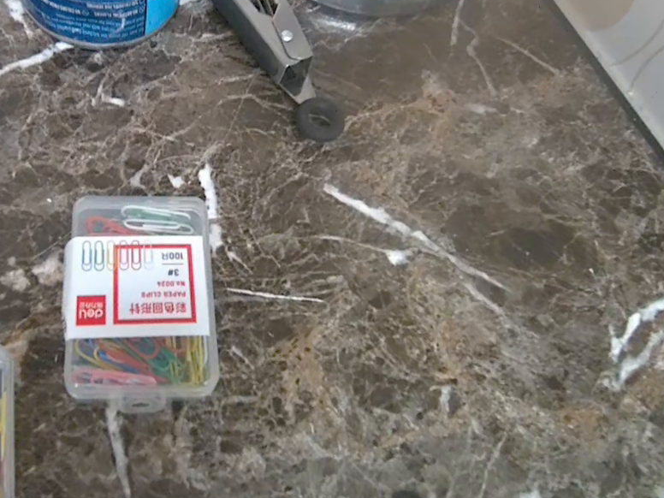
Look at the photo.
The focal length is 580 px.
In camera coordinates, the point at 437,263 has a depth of 270 millimeters.
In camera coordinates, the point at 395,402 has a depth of 237 millimeters.
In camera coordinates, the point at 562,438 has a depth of 256 millimeters.
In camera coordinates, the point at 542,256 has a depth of 291 millimeters.
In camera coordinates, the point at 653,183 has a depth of 333 millimeters.
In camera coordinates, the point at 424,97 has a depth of 311 millimeters.
